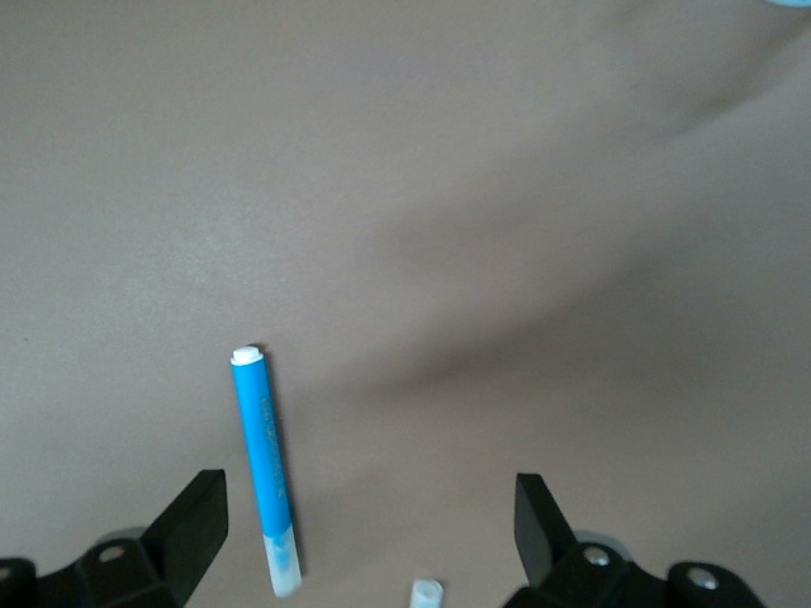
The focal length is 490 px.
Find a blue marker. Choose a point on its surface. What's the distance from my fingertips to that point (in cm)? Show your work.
Where the fingertips would meet: pixel (376, 484), depth ≈ 16.4 cm
Blue marker: pixel (266, 470), depth ≈ 24.3 cm
Forward = object depth - fingertip depth = 24.3 - 16.4 = 7.9 cm
Right of the fingertips ≈ -6.0 cm
Down from the fingertips ≈ 2.2 cm
Distance = √(forward² + right² + down²) = √(7.9² + (-6.0)² + 2.2²) = 10.2 cm
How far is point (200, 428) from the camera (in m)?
0.252
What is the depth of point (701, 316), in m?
0.234
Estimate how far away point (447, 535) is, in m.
0.258
